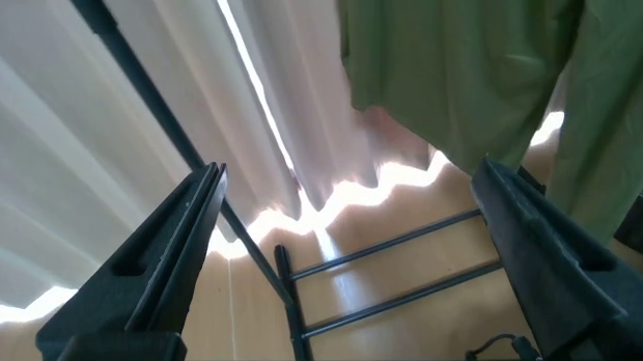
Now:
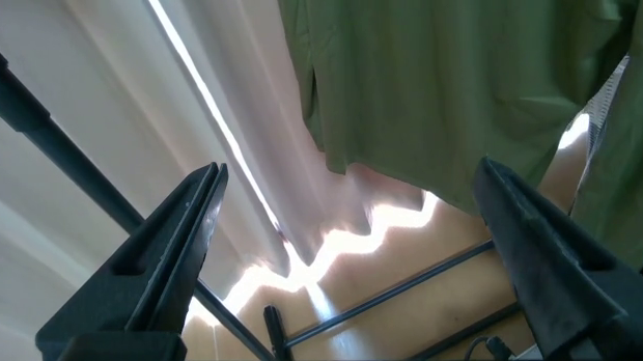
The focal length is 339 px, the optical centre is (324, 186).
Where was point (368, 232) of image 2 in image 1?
[375, 186]
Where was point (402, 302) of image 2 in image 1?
[401, 251]
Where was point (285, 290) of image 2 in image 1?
[295, 233]
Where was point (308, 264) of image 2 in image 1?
[318, 209]
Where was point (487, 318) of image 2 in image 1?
[478, 271]
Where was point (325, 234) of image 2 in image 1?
[335, 184]
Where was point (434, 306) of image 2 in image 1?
[429, 256]
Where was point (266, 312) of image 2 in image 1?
[276, 250]
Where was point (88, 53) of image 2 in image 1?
out of view
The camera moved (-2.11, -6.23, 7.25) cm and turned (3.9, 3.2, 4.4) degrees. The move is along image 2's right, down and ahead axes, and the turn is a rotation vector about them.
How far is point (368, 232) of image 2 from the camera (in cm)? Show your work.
Same point in image 1: (375, 186)
Lens distortion: small
Corrected for the turn = (375, 186) rotated by (-3.9, -3.2, -4.4) degrees = (357, 206)
Parallax in y = 206 - 232 = -26 px
Pixels from centre = 206 - 186 = 20 px
Depth = (focal length · move down - pixels from centre · move ahead) / parallax = (339 · (-6.23) - 20 · 7.25) / (-26) = (-2111.97 - 145) / (-26) = -2256.97 / (-26) = 86.8 cm
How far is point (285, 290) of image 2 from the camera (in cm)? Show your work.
Same point in image 1: (295, 233)
Lens distortion: small
Corrected for the turn = (295, 233) rotated by (-3.9, -3.2, -4.4) degrees = (280, 260)
Parallax in y = 260 - 290 = -30 px
Pixels from centre = 260 - 186 = 74 px
Depth = (focal length · move down - pixels from centre · move ahead) / parallax = (339 · (-6.23) - 74 · 7.25) / (-30) = (-2111.97 - 536.5) / (-30) = -2648.47 / (-30) = 88.3 cm
